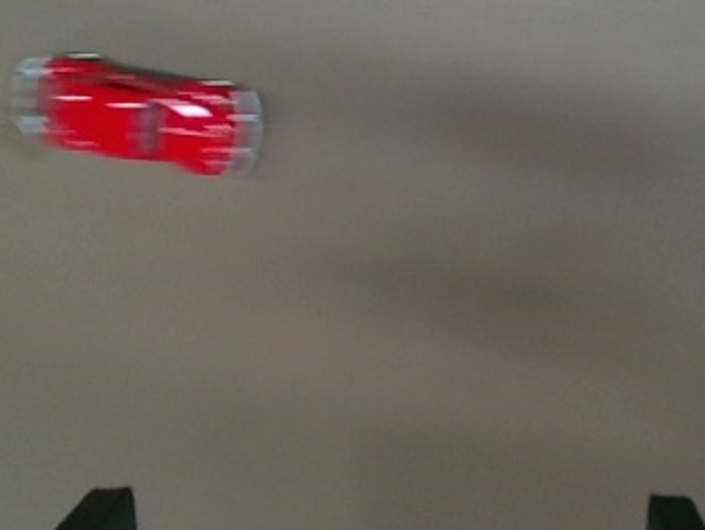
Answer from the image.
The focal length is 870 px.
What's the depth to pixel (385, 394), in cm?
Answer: The image puts pixel (385, 394) at a depth of 47.9 cm.
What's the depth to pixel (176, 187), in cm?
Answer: The range from the camera to pixel (176, 187) is 46.4 cm.
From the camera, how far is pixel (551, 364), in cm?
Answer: The scene depth at pixel (551, 364) is 45.5 cm.
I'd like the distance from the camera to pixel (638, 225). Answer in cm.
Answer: The estimated depth of pixel (638, 225) from the camera is 42.3 cm.
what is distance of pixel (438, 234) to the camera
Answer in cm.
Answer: The distance between the camera and pixel (438, 234) comes out to 44.4 cm.
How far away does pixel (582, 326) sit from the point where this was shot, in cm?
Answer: Pixel (582, 326) has a depth from the camera of 44.5 cm.
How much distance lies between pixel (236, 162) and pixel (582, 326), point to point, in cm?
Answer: Pixel (582, 326) lies at a distance from pixel (236, 162) of about 19.8 cm.
